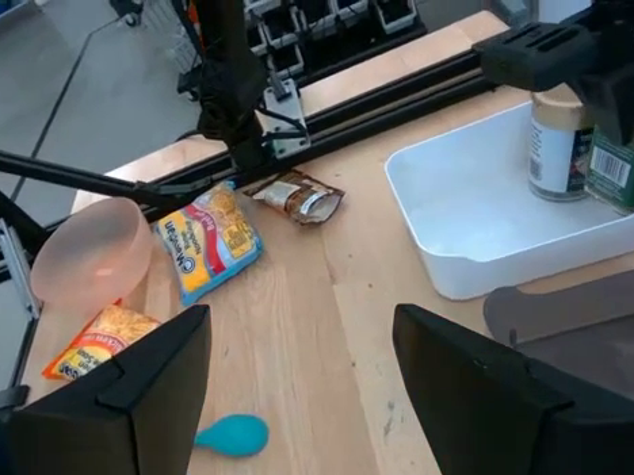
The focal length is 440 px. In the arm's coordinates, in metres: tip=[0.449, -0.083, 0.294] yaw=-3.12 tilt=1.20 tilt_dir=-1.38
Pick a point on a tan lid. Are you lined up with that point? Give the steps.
Tan lid: at (560, 106)
Going straight down, the gripper lands: below the image
Error right in the image ≈ 0.182 m
Error up in the image ≈ 0.254 m
Image right, in the arm's axes = (cos(yaw), sin(yaw)) = (cos(-3.12), sin(-3.12)) = (-1.000, -0.022)
Image up, in the arm's axes = (-sin(yaw), cos(yaw)) = (0.022, -1.000)
Move = error right · image right + error up · image up = 0.182 · (-1.000, -0.022) + 0.254 · (0.022, -1.000) = (-0.176, -0.258) m
Target = tip + move = (0.449, -0.083) + (-0.176, -0.258) = (0.273, -0.341) m
Distance to move = √((-0.176)² + (-0.258)²) = 0.312 m
Lined up (within 0.02 m)? 0.312 ≥ 0.02, so no
